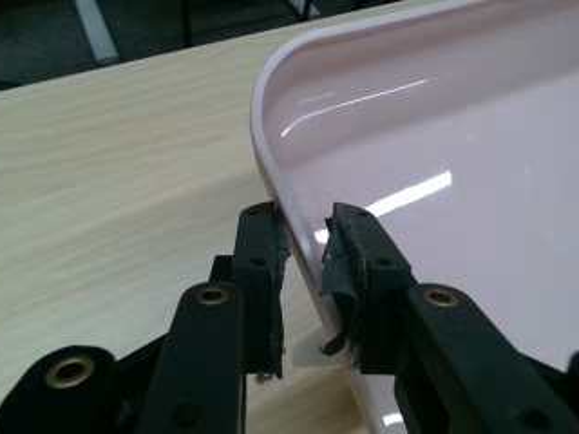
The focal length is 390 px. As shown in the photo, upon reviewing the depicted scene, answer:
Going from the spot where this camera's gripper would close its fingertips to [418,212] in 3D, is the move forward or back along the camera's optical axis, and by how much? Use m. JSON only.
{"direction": "forward", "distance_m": 0.032}

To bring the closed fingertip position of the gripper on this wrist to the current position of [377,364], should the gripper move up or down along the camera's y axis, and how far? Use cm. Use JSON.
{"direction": "down", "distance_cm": 2.2}

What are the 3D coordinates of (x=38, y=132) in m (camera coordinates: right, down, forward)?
(-0.195, -0.066, 0.296)

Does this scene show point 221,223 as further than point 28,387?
Yes

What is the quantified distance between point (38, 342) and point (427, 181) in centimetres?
22.7

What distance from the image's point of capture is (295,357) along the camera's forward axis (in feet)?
0.740

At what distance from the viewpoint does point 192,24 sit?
1350 mm

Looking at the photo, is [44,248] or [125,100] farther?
[125,100]

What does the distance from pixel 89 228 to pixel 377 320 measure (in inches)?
9.43

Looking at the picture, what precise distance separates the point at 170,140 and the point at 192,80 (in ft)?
0.236

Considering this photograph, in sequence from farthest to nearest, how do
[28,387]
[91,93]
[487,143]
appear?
[91,93], [487,143], [28,387]

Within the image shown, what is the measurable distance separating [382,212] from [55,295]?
0.207 m

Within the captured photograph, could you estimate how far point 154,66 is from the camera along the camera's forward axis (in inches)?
13.82

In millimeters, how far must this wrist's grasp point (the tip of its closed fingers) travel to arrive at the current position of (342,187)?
32

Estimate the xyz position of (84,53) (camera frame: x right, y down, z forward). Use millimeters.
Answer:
(-665, -530, 1234)

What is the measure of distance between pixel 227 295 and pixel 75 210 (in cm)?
24.2

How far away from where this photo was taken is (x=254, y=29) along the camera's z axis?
1.379 metres

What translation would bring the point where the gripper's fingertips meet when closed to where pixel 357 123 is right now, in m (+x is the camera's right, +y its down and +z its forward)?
(0.020, -0.041, 0.027)

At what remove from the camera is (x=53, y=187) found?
27.3cm

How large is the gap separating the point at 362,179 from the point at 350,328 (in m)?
0.071

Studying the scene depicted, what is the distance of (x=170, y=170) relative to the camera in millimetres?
294

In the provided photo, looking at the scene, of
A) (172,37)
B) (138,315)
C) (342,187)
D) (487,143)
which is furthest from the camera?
(172,37)

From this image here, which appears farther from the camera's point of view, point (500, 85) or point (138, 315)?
point (138, 315)

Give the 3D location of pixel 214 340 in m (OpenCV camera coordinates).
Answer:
(-0.011, 0.018, 0.058)

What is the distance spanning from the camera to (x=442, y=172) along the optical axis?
0.156 metres

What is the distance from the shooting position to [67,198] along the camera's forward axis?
0.270 meters

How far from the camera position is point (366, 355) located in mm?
78
